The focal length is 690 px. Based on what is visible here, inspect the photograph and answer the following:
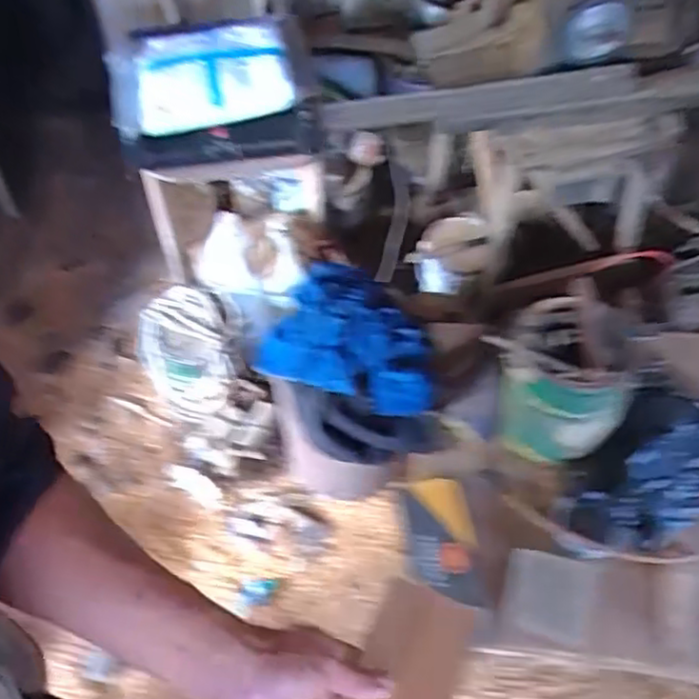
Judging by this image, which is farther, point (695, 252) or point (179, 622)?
point (695, 252)

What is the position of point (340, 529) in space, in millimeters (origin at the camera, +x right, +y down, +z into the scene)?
(-21, 411, 1570)

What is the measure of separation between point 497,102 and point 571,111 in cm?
14.2

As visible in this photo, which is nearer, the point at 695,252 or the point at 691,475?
the point at 691,475

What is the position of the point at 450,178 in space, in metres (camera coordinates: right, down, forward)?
(0.312, -0.526, 2.118)

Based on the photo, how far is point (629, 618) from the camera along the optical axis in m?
1.04

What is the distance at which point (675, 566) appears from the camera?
3.465 feet

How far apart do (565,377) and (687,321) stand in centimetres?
91.7

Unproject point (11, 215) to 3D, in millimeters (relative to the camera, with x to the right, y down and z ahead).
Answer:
(-1146, -454, 2337)

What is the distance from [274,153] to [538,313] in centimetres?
88.6

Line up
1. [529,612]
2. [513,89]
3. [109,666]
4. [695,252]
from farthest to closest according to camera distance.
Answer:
[695,252] → [109,666] → [513,89] → [529,612]

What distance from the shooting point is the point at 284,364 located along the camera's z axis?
4.272 ft

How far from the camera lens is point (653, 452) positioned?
1.12 metres

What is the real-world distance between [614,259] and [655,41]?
1.737ft

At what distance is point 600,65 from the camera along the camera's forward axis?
1235 mm

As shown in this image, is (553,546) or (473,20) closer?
(553,546)

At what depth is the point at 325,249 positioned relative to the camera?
1801 mm

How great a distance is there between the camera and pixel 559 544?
106.3 centimetres

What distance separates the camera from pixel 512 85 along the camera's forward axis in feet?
3.92

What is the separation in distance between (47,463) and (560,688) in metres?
1.22

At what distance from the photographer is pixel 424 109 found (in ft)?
4.07

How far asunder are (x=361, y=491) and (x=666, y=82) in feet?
3.42

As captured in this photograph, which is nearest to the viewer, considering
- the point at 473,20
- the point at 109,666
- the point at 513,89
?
the point at 513,89
